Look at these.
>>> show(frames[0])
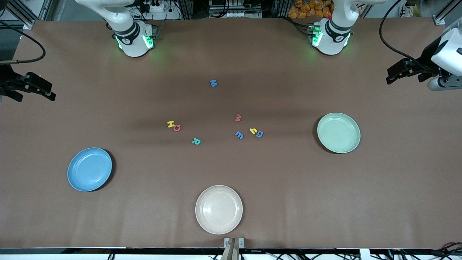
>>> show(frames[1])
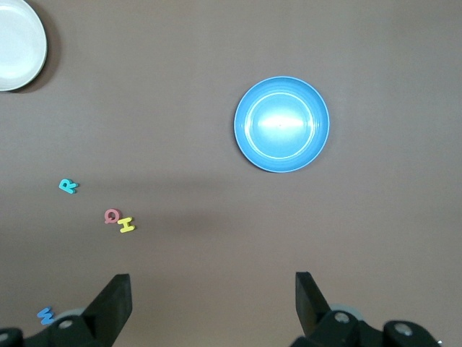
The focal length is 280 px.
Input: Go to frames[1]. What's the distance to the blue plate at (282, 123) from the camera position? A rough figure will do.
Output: 0.60 meters.
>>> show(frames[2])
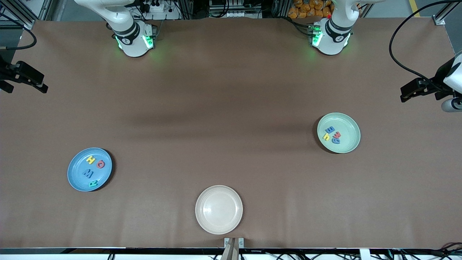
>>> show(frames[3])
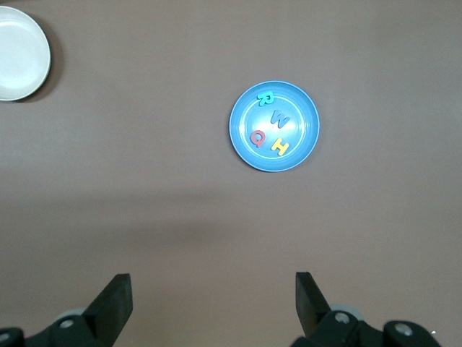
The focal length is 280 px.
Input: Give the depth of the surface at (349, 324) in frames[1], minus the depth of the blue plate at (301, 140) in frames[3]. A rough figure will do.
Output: -0.53 meters.
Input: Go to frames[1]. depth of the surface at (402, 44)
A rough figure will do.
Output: 0.58 meters.
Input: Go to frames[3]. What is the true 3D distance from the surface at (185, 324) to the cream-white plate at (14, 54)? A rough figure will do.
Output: 0.74 meters.
